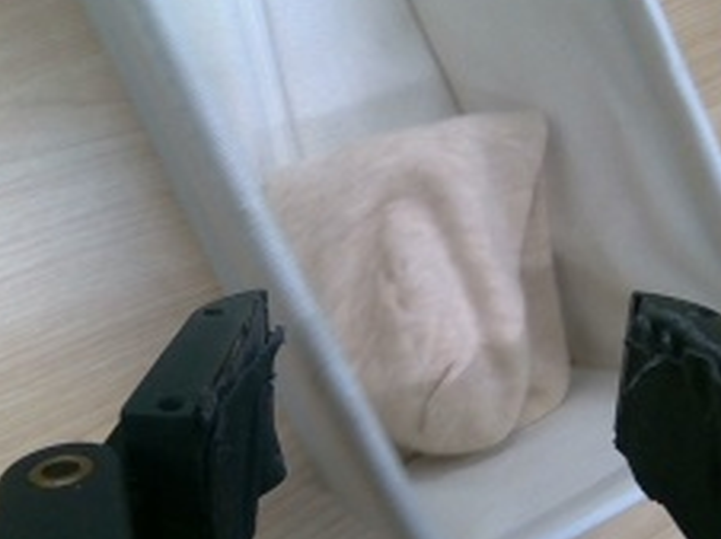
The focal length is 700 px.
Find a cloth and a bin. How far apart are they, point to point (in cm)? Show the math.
Cloth: pixel (454, 288), depth: about 19.4 cm
Bin: pixel (244, 218), depth: about 12.8 cm
Offset across the image: about 4.7 cm
Depth offset = 19.4 - 12.8 = 6.6 cm
Total distance = sqrt(offset across the image^2 + depth offset^2) = sqrt(4.7^2 + 6.6^2) = 8.1 cm
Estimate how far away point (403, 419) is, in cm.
19.4
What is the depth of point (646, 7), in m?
0.159
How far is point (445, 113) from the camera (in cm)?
24.0
